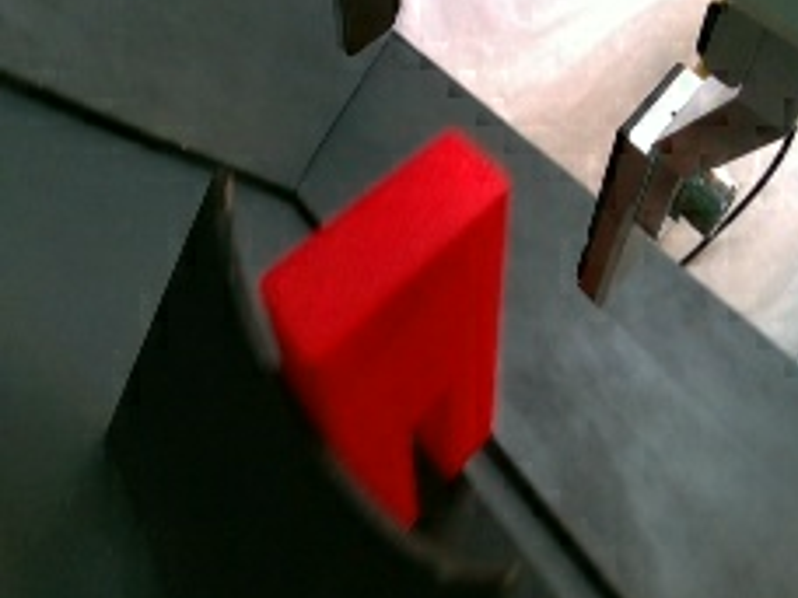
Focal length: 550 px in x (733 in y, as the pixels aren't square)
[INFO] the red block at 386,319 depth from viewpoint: 0.131 m
